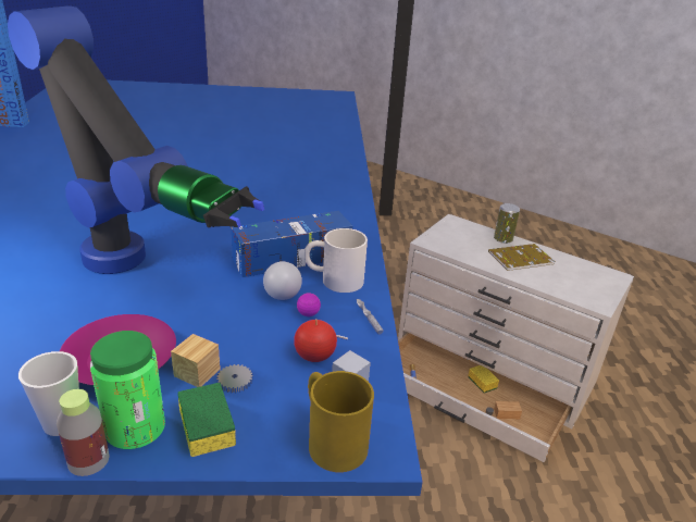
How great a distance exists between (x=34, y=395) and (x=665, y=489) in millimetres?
1726

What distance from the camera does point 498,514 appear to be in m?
1.647

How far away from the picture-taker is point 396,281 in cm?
262.2

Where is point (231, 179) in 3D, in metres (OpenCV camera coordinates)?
(-0.286, -0.198, 1.478)

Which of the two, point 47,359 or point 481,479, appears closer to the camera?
point 47,359

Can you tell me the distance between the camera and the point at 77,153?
3.323 feet

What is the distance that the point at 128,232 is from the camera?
1.117 metres

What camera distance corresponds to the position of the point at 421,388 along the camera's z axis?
1.960 meters

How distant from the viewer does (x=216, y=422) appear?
763mm

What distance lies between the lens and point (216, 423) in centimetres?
76.2

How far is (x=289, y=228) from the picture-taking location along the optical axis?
44.53 inches

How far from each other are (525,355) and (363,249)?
3.446 feet

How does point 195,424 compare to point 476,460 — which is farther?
point 476,460

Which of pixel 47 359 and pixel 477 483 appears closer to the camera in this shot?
pixel 47 359

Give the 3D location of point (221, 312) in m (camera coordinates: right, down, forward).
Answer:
(-0.213, 0.087, 1.016)

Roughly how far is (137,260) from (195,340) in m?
0.313

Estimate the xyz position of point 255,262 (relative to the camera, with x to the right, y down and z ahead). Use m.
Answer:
(-0.170, 0.003, 1.105)

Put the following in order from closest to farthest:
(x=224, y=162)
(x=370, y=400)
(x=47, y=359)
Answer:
1. (x=370, y=400)
2. (x=47, y=359)
3. (x=224, y=162)

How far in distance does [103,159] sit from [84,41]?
0.189 m

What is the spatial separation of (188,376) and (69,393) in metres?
0.190

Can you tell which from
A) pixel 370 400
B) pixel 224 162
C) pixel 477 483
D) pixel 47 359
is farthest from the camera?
pixel 477 483

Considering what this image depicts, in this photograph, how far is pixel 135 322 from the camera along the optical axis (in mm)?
954

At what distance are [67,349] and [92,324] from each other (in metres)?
0.060
